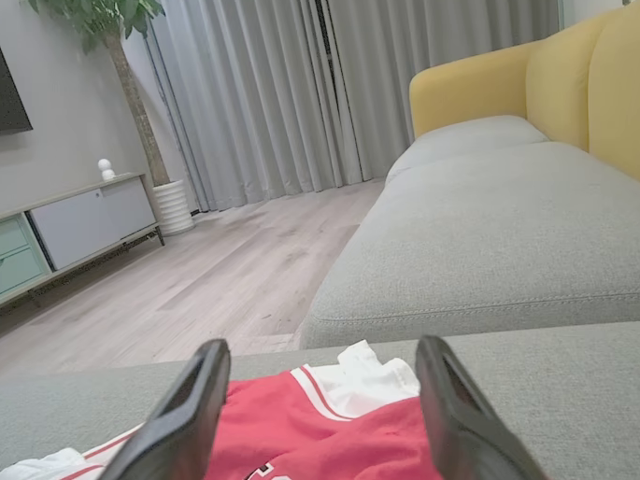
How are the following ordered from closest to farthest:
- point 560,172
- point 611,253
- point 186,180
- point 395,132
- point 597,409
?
point 597,409
point 611,253
point 560,172
point 395,132
point 186,180

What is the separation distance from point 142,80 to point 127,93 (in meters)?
0.593

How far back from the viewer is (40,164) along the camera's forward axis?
2.741 metres

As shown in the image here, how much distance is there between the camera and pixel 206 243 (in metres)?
2.839

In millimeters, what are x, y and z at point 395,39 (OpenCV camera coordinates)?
(518, -1355, 3410)

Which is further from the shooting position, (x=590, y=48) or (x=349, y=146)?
(x=349, y=146)

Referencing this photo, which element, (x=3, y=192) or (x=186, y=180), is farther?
(x=186, y=180)

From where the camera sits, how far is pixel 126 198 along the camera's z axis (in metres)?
2.842

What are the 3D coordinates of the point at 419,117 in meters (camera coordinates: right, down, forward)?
(0.557, -0.674, 2.720)

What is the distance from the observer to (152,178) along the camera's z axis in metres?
3.376

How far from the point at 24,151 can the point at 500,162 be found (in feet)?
8.440

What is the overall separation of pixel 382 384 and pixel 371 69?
135.56 inches

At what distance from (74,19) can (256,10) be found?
3.993 feet

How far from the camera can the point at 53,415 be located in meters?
0.420

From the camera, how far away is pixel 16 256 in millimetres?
2109

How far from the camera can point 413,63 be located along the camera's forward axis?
341.7 centimetres

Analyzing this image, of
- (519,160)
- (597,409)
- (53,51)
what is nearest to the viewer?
(597,409)

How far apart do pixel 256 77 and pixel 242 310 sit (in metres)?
2.553

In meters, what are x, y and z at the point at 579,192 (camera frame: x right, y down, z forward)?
(0.438, -0.078, 0.799)

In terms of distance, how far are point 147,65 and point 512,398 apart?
13.540 feet

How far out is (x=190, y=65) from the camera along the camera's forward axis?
3.821 m

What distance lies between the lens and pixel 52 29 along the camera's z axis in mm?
3022

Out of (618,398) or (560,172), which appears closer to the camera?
(618,398)
